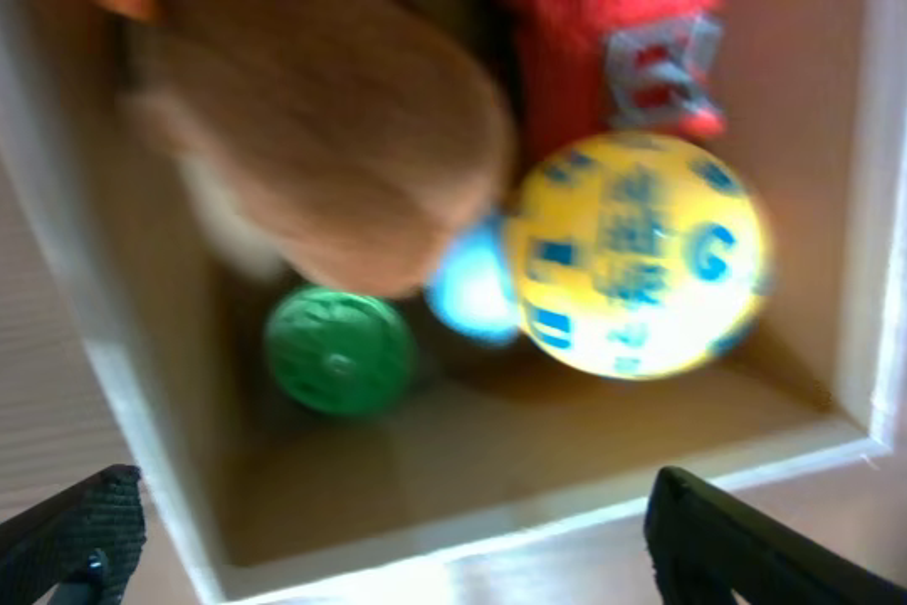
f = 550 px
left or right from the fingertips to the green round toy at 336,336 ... Left
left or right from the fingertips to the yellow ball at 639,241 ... Right
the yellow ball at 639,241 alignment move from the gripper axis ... Right: 6cm, up: 3cm
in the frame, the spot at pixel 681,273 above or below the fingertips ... Above
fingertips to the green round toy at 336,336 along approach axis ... 10cm
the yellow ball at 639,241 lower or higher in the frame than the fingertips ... Higher
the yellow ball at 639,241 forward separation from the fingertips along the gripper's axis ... 5cm
